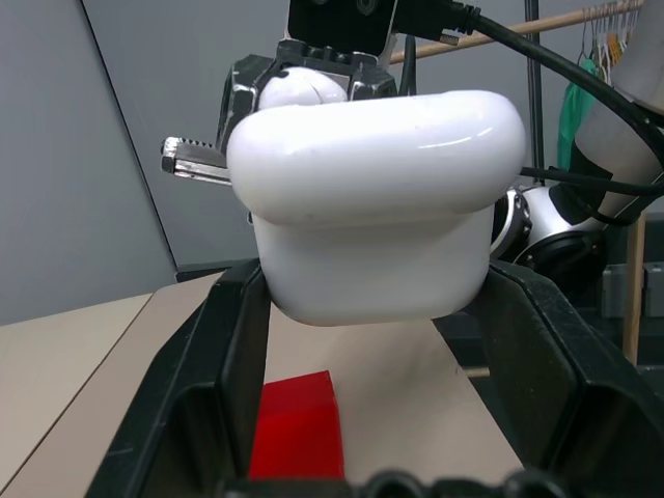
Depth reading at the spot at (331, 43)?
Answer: 0.154 meters.
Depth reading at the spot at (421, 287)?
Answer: 0.085 meters.
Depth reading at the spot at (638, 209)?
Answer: 0.272 meters.
